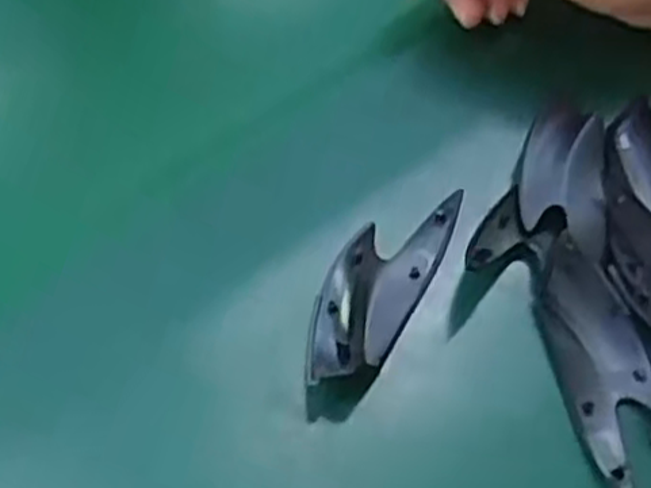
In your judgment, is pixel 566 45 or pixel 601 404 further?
pixel 566 45

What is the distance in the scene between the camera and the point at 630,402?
0.335 meters

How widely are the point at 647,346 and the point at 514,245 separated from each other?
64mm

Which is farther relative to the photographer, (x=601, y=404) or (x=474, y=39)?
(x=474, y=39)

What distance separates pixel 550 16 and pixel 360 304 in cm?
16.9

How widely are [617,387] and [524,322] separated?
42 mm

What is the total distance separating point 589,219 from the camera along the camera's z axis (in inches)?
14.30

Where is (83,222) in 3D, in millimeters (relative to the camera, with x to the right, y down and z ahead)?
(-257, -22, 1020)

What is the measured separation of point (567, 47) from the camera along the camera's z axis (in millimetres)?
424

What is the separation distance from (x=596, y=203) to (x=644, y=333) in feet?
0.182

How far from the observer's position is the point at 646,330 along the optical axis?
0.344 m

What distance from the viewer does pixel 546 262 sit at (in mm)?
356

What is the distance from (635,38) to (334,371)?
223mm

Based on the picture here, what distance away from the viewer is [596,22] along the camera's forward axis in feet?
1.368

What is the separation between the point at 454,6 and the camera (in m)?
0.426

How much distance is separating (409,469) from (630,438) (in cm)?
8.7

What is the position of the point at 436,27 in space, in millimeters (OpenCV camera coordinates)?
(53, -102, 447)

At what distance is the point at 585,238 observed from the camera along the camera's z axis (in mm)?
360

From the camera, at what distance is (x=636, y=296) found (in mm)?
351

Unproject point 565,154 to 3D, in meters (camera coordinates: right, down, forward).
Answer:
(0.100, -0.037, 0.386)
